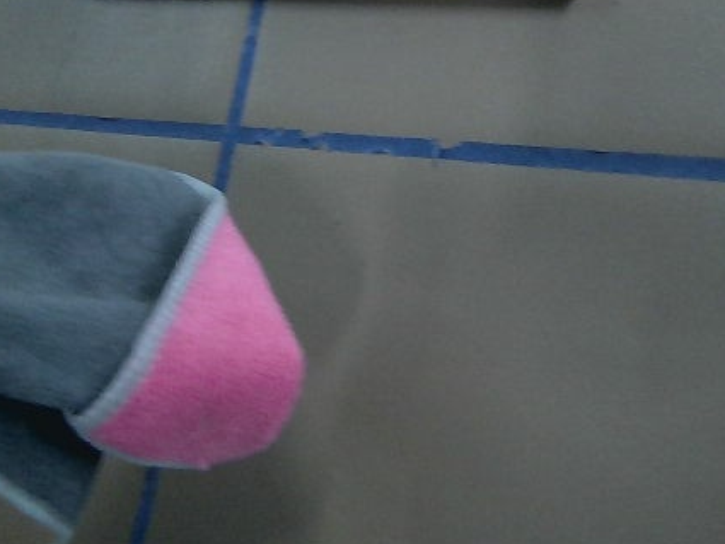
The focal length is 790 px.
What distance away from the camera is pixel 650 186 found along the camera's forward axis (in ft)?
1.101

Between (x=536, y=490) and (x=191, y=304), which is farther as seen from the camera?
(x=536, y=490)

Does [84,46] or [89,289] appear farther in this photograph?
[84,46]

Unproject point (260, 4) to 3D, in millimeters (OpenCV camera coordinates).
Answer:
(-58, -153, 454)

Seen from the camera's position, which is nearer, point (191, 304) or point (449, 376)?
point (191, 304)

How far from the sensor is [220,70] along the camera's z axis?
0.457 m

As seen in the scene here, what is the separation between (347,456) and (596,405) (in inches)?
4.73

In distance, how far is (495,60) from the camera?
0.380 metres

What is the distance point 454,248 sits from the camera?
37.1 cm

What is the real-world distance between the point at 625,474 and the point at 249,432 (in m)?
0.154

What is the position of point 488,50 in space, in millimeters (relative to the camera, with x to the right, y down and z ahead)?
(62, -108, 383)

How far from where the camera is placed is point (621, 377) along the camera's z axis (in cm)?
32.6

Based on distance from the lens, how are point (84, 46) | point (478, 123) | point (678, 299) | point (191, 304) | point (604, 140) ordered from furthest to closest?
point (84, 46) → point (478, 123) → point (604, 140) → point (678, 299) → point (191, 304)

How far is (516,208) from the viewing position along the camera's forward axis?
14.22 inches

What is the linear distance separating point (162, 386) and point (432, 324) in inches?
5.30

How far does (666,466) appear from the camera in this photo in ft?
1.023

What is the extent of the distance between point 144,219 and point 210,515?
0.562 feet

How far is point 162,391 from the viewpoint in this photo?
0.285 metres

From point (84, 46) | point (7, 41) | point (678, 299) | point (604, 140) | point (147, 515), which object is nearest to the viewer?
point (678, 299)

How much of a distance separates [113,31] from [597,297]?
346 mm

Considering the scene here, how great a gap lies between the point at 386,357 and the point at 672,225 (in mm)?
142

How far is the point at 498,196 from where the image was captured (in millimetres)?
366

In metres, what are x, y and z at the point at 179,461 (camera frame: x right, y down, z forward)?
(-0.071, 0.074, 0.309)
